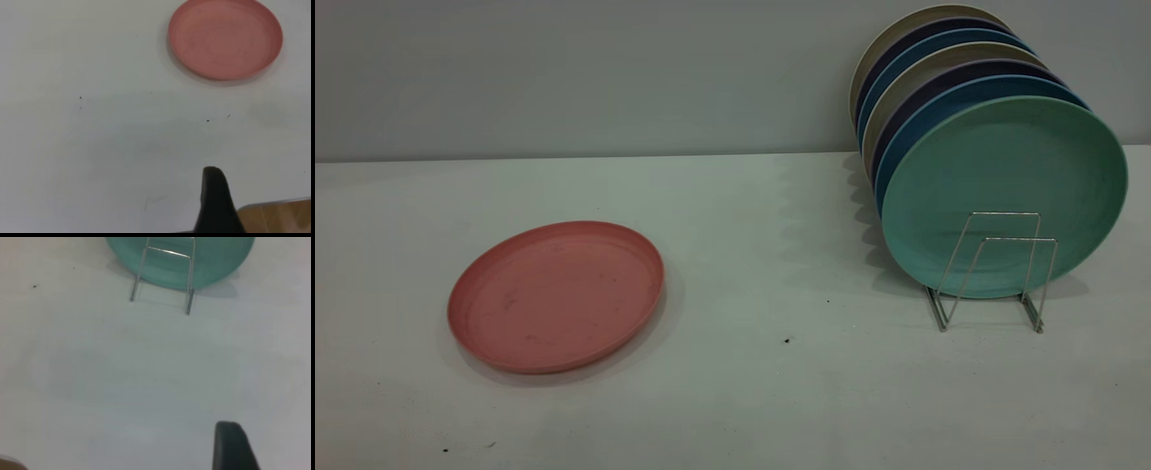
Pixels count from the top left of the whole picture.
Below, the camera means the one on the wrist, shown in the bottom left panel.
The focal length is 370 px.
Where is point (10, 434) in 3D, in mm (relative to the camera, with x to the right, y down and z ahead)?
(-168, 94, 421)

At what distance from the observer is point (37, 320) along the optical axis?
507 mm

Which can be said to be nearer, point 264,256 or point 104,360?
point 104,360

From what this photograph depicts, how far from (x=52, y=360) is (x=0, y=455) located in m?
0.131

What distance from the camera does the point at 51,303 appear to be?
1.721 ft

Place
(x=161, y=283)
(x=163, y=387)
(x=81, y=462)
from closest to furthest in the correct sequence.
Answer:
(x=81, y=462) < (x=163, y=387) < (x=161, y=283)

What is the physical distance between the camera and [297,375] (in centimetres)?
49.2

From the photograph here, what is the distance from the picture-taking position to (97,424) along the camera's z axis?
43.5cm

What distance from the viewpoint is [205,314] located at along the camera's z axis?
535 mm

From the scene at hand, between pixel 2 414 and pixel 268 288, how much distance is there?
415 millimetres

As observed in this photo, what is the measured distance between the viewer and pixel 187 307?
0.538 m

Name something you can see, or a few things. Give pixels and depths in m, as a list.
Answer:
- plate rack (171, 252): 0.529 m

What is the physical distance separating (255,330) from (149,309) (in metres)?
0.154

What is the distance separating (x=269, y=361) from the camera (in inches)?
19.72

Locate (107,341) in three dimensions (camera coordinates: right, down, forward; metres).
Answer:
(-0.066, -0.016, 0.498)

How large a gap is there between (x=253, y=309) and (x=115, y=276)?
0.211 m

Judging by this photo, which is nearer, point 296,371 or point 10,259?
point 296,371

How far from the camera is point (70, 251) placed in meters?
0.580
